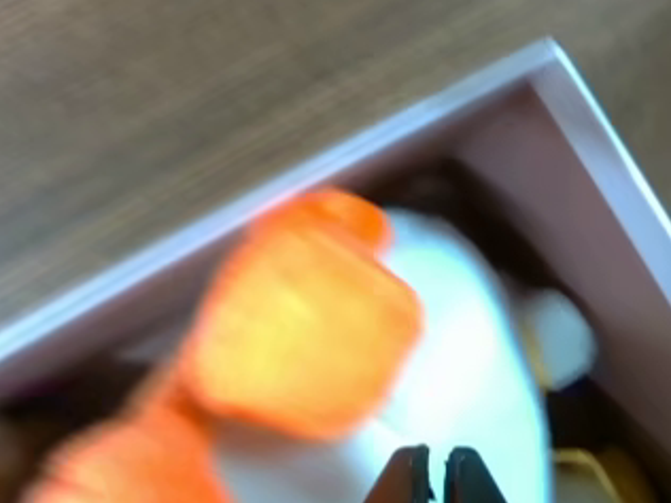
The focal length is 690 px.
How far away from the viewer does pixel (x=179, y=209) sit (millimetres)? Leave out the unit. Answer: 195
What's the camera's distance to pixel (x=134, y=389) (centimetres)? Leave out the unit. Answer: 18.7
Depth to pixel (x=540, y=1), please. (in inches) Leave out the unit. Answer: 8.0
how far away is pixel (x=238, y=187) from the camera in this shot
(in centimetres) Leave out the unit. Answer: 19.6
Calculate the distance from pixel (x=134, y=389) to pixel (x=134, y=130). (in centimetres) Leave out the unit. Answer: 6.9
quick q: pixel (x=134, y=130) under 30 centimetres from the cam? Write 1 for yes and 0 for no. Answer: 1
